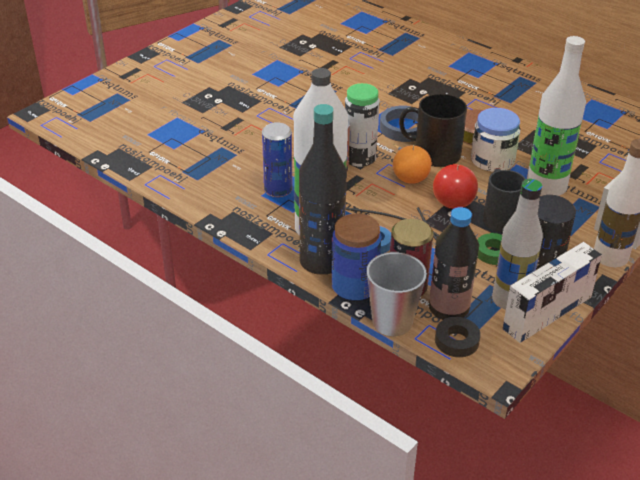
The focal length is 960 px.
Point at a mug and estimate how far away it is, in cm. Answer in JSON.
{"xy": [439, 131], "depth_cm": 178.8}
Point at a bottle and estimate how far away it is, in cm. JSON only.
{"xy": [519, 243], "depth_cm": 145.2}
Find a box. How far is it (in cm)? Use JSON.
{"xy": [551, 292], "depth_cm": 146.1}
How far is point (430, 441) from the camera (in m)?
2.44
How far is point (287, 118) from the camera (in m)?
1.97
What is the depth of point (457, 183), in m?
1.69
